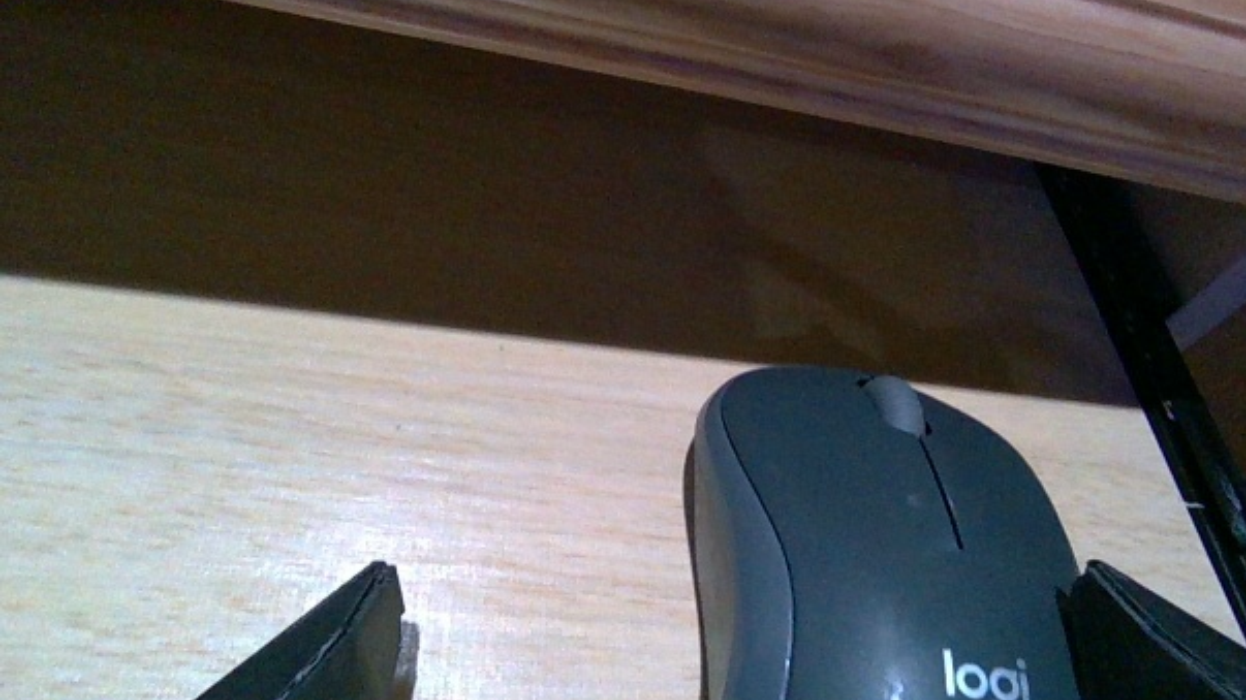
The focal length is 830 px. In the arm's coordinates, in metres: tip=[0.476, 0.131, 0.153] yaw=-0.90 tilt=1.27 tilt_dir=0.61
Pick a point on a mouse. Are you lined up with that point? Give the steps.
Mouse: pixel (901, 628)
Going straight down, the gripper lands at: (700, 641)
Error right in the picture ≈ 0.020 m
Error up in the picture ≈ -0.004 m
Picture right, in the arm's axes = (cos(yaw), sin(yaw)) = (cos(-0.90), sin(-0.90)) = (0.622, -0.783)
Picture up, in the arm's axes = (-sin(yaw), cos(yaw)) = (0.783, 0.622)
Move = error right × picture right + error up × picture up = 0.020 × (0.622, -0.783) + (-0.004) × (0.783, 0.622) = (0.009, -0.018) m
Goal = tip + move = (0.476, 0.131) + (0.009, -0.018) = (0.485, 0.113) m
Length of the move = √(0.009² + (-0.018)²) = 0.02012 m
Lined up (within 0.02 m)? 0.02012 ≥ 0.02, so no
